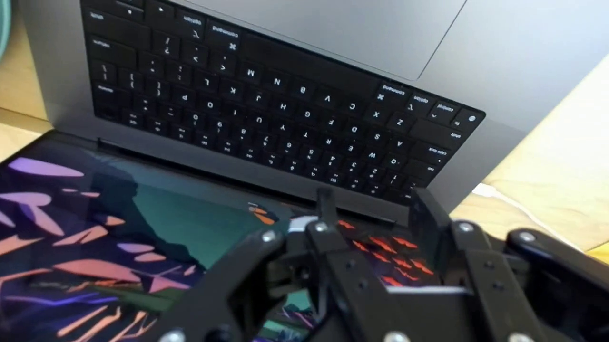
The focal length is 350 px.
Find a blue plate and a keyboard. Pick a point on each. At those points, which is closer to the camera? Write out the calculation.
Blue plate: at (5, 17), depth ≈ 21.7 cm
Keyboard: at (201, 82), depth ≈ 24.8 cm
Compare the depths: 21.7 < 24.8
Answer: blue plate
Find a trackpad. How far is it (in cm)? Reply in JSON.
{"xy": [383, 33], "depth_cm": 21.7}
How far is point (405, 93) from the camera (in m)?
0.244
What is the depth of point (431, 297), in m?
0.093
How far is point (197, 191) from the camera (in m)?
0.289
